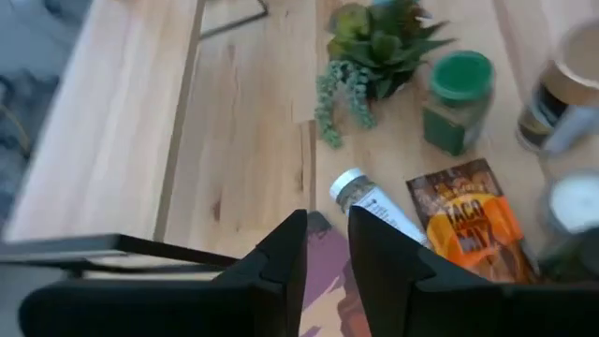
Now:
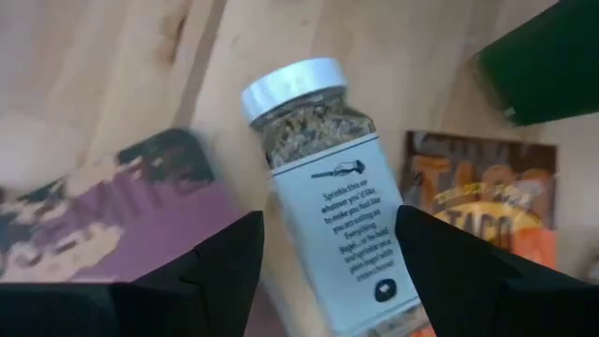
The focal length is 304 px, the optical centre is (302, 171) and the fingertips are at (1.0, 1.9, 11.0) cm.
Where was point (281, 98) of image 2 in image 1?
[341, 187]
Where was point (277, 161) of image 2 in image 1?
[347, 211]
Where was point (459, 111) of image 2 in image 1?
[430, 162]
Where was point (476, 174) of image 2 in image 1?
[448, 185]
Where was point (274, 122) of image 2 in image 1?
[342, 198]
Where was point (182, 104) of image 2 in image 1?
[310, 204]
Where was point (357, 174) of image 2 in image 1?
[375, 203]
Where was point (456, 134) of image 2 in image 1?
[431, 172]
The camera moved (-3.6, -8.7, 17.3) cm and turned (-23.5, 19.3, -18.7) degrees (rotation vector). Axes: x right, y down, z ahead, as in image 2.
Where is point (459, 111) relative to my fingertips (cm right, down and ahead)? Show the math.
In image 1: (430, 162)
Lens distortion: small
With the camera's turn undone = (430, 162) rotated by (23.5, -19.3, 18.7) degrees = (343, 62)
Disparity in x = 343 - 459 = -116 px
Pixels from centre = 343 - 302 = 41 px
Depth = (focal length * move right - pixels from centre * move ahead) / disparity = (304 * (-3.6) - 41 * 17.3) / (-116) = (-1094.4 - 709.3) / (-116) = -1803.7 / (-116) = 15.5 cm
Right of the camera = (x - centre x) * depth / focal length = (459 - 302) * 15.5 / 304 = 8.0 cm
Down from the camera = (y - centre y) * depth / focal length = (111 - 171) * 15.5 / 304 = -3.1 cm
From the fingertips = (right, down, depth) - fingertips = (8.0, -3.1, 15.5) - (1.0, 1.9, 11.0) = (7.0, -5.0, 4.5) cm
Is that point where the fingertips would close? no
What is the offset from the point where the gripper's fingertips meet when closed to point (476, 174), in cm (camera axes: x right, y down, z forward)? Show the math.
In image 1: (448, 185)
Lens distortion: small
With the camera's turn undone = (448, 185) rotated by (23.5, -19.3, 18.7) degrees = (348, 90)
Disparity in x = 348 - 476 = -128 px
Pixels from centre = 348 - 302 = 46 px
Depth = (focal length * move right - pixels from centre * move ahead) / disparity = (304 * (-3.6) - 46 * 17.3) / (-128) = (-1094.4 - 795.8) / (-128) = -1890.2 / (-128) = 14.8 cm
Right of the camera = (x - centre x) * depth / focal length = (476 - 302) * 14.8 / 304 = 8.5 cm
Down from the camera = (y - centre y) * depth / focal length = (174 - 171) * 14.8 / 304 = 0.1 cm
From the fingertips = (right, down, depth) - fingertips = (8.5, 0.1, 14.8) - (1.0, 1.9, 11.0) = (7.5, -1.8, 3.8) cm
Is that point where the fingertips would close? no
